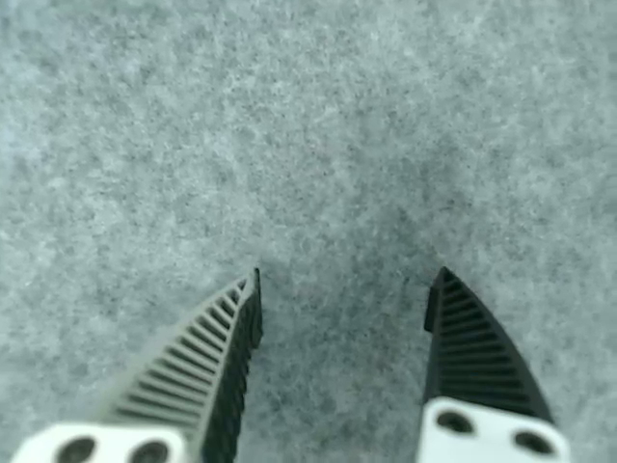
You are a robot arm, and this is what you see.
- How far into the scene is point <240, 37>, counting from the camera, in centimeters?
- 10.8 centimeters
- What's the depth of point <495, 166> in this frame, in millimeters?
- 127 millimeters
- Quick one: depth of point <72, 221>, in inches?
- 4.1 inches
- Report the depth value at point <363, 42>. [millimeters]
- 114 millimeters
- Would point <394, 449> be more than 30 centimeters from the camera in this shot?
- no
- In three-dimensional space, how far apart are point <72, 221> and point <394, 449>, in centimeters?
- 10.9 centimeters
